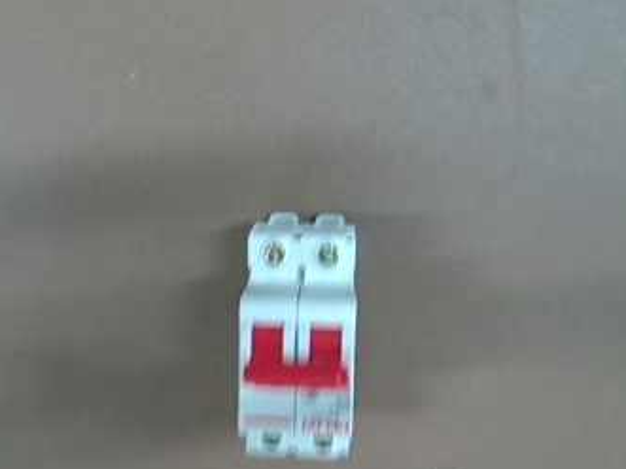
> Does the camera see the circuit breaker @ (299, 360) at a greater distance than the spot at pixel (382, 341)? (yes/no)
no
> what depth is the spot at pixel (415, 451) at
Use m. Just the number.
0.30
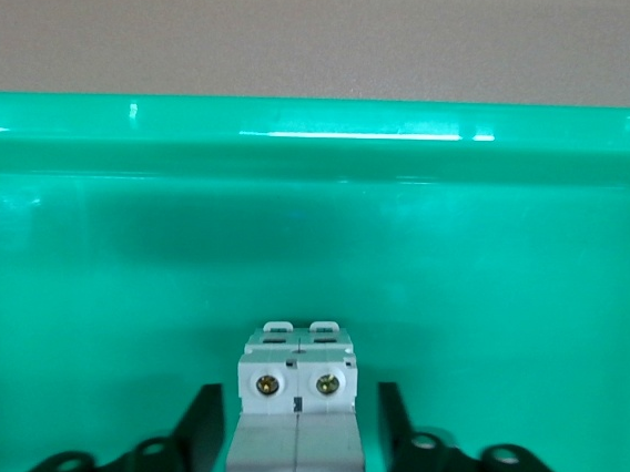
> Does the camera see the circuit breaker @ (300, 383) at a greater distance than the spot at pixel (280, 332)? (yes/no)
no
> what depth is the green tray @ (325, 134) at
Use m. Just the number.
0.14
